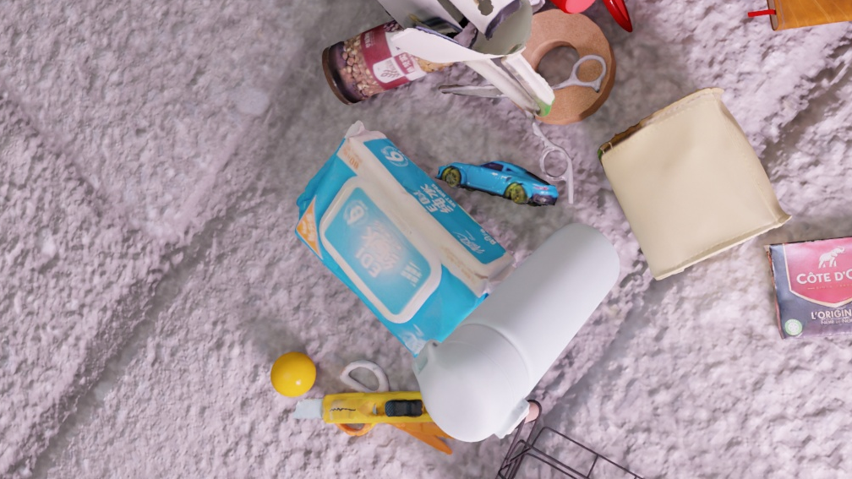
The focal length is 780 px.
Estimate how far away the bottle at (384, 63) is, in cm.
68.4
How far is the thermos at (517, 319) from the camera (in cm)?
55.5
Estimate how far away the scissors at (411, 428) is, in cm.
68.6
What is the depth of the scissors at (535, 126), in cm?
63.4
